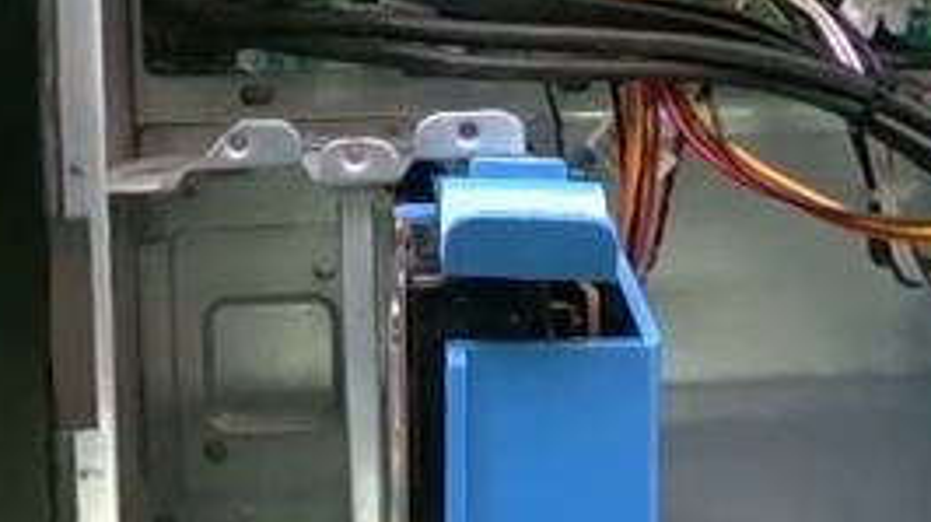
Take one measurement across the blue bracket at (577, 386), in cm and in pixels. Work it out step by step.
True size: about 2.0 cm
Opposite edges: (445, 389), (659, 385)
Size in pixels = sqrt((659 - 445)^2 + (389 - 385)^2) = 214 px
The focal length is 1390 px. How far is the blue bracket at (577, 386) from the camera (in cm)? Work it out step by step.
Depth = focal length * true size / size in pixels = 1390 * 2.0 / 214 = 13.0 cm
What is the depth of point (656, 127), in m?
0.31
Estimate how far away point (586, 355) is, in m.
0.13
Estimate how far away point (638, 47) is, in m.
0.29
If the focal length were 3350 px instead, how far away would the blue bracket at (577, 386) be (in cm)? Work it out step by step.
Depth = focal length * true size / size in pixels = 3350 * 2.0 / 214 = 31.3 cm
